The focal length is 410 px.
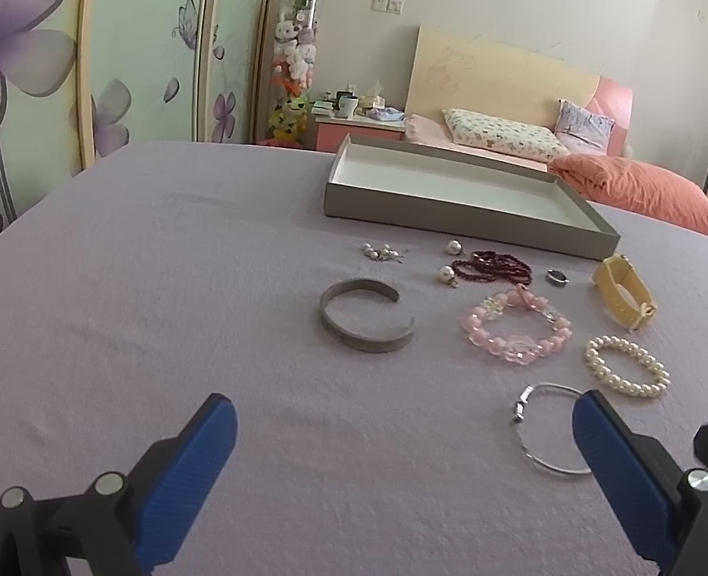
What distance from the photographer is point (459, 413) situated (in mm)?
216

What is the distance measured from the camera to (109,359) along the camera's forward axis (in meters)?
0.216

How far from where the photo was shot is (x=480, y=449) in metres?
0.196

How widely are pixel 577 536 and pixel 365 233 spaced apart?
302 mm

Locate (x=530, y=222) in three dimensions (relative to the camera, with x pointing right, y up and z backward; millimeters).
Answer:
(177, 67, -378)

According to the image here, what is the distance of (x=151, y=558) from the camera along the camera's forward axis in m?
0.059

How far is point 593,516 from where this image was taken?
0.521ft

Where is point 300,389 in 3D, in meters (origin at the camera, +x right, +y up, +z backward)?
(-0.031, -0.056, -0.221)

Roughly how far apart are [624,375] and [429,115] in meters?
2.214

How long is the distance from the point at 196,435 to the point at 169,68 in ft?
4.628

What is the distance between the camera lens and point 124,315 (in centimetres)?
24.9

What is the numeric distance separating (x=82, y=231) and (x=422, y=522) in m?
0.376

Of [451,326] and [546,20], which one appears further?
[546,20]

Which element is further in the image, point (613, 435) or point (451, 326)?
point (451, 326)

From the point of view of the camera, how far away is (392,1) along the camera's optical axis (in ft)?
6.121

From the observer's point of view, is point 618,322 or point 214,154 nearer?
point 618,322

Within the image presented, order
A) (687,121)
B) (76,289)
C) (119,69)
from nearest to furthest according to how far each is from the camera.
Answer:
(76,289) → (119,69) → (687,121)

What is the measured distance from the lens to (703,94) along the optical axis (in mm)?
1921

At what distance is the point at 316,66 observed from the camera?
209.3 cm

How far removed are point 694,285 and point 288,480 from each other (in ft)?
1.731

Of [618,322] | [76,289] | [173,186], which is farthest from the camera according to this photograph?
[173,186]

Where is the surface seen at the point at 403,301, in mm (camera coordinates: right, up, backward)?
(36, -10, -298)

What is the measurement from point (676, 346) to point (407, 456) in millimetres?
284
